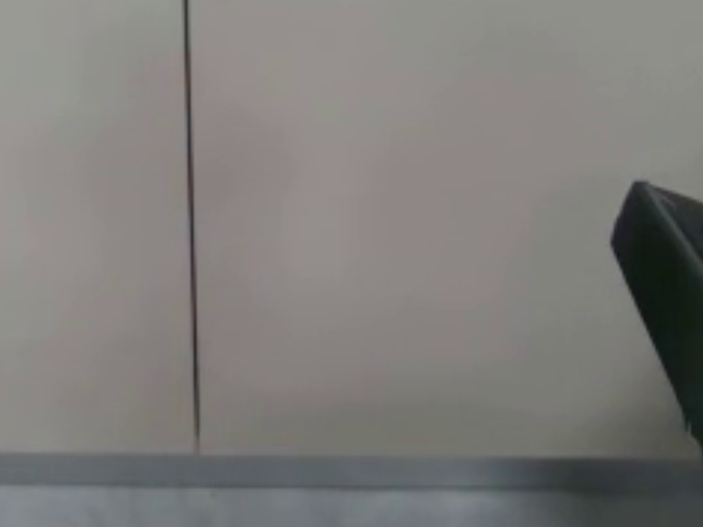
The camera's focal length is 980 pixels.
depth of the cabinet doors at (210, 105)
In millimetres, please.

566 millimetres

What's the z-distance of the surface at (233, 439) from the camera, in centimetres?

76.2 centimetres

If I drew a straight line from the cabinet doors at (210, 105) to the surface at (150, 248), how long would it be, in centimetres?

11.6 centimetres

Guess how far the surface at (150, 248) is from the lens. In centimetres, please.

63.1 centimetres

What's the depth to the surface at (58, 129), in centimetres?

56.5 centimetres

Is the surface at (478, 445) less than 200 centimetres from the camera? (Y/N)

Y

